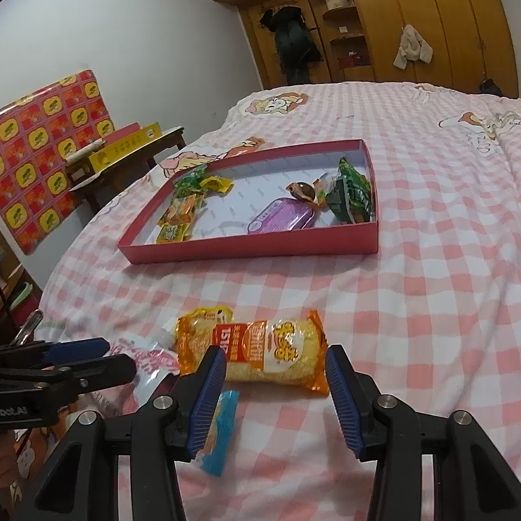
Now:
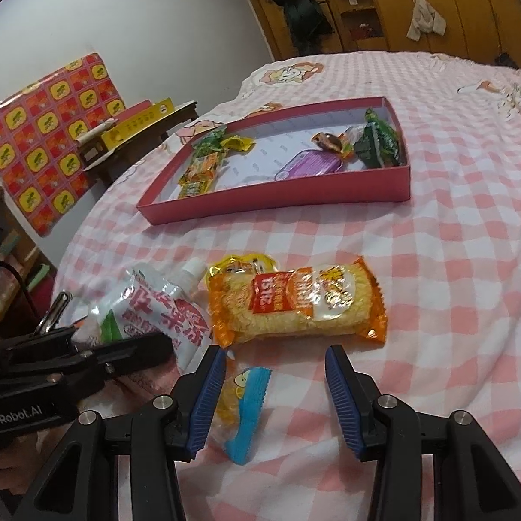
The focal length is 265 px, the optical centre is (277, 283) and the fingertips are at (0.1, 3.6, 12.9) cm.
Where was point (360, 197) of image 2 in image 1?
[329, 251]
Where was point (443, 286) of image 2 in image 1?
[403, 342]
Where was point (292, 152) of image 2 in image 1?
[267, 198]
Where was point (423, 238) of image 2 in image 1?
[386, 295]
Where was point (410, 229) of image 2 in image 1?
[374, 285]
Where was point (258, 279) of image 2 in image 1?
[218, 329]
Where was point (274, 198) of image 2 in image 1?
[246, 250]
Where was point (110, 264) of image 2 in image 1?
[92, 300]
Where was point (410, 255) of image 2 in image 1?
[372, 311]
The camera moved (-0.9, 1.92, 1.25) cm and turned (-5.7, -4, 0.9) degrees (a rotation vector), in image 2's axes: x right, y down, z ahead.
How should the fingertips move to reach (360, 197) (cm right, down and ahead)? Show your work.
Match in image 1: (329, 251)
Lens distortion: too large to triangulate
Estimated depth ≈ 19.2 cm
Right of the camera ≈ 6.5 cm
Down from the camera ≈ -6.7 cm
Offset = (right, down, depth) − fingertips = (6.5, -6.7, 19.2) − (0.1, 3.6, 12.9) = (6.4, -10.3, 6.3) cm
Between the fingers? no
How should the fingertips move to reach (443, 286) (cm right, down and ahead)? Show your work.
Match in image 1: (403, 342)
Lens distortion: too large to triangulate
Estimated depth ≈ 13.3 cm
Right of the camera ≈ 9.8 cm
Down from the camera ≈ 0.1 cm
Offset = (right, down, depth) − fingertips = (9.8, 0.1, 13.3) − (0.1, 3.6, 12.9) = (9.7, -3.5, 0.4) cm
Between the fingers? no
